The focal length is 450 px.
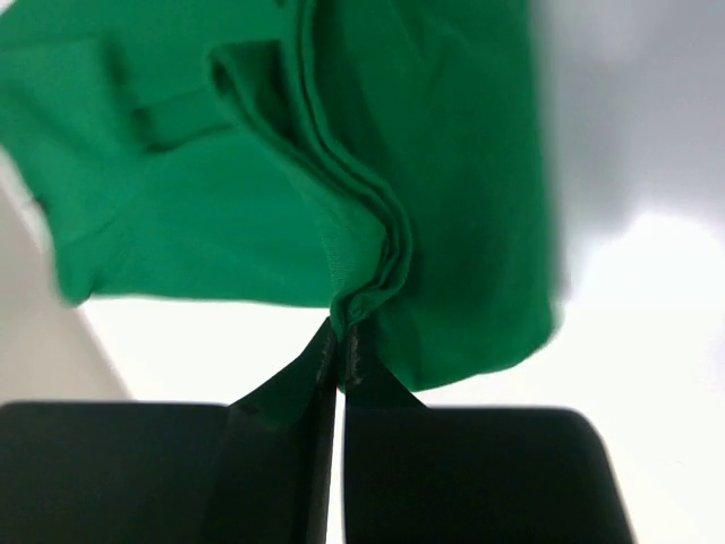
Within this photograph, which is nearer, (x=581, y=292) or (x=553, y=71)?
(x=553, y=71)

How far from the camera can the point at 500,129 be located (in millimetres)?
175

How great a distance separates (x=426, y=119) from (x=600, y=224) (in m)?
0.080

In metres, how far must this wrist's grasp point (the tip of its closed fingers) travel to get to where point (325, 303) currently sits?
0.120

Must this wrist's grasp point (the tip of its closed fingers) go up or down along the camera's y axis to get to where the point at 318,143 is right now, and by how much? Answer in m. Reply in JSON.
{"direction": "up", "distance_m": 0.063}

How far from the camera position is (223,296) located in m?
0.321

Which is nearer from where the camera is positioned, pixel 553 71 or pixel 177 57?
pixel 553 71

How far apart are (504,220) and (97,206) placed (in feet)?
1.028

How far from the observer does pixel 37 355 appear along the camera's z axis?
469mm

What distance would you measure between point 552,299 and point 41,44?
364 mm

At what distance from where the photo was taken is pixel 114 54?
0.272 meters

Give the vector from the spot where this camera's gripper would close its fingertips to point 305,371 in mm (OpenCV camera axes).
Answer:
(-6, 4, -52)

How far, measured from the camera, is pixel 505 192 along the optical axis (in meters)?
0.183

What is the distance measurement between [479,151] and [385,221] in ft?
0.182

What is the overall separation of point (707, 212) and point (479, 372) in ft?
0.358

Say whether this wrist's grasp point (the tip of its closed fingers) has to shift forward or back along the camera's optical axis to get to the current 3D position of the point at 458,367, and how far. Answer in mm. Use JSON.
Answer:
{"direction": "forward", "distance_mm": 53}

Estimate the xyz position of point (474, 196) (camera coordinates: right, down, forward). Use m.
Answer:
(0.047, -0.033, 0.187)

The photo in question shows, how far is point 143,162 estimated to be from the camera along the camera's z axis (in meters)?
0.294

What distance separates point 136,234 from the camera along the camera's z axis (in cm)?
33.9

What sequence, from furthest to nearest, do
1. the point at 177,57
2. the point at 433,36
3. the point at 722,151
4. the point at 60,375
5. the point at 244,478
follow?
1. the point at 60,375
2. the point at 177,57
3. the point at 433,36
4. the point at 722,151
5. the point at 244,478

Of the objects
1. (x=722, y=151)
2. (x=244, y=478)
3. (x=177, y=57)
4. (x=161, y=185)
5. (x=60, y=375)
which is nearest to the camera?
(x=244, y=478)

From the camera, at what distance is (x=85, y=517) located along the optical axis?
0.029m

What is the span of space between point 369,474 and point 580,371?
0.201m

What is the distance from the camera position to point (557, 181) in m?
0.173

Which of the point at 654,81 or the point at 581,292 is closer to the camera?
the point at 654,81

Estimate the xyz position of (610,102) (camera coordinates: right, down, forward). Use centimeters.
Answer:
(8.6, -6.0, 15.3)

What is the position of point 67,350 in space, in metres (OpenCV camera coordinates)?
(-0.329, 0.083, 0.491)
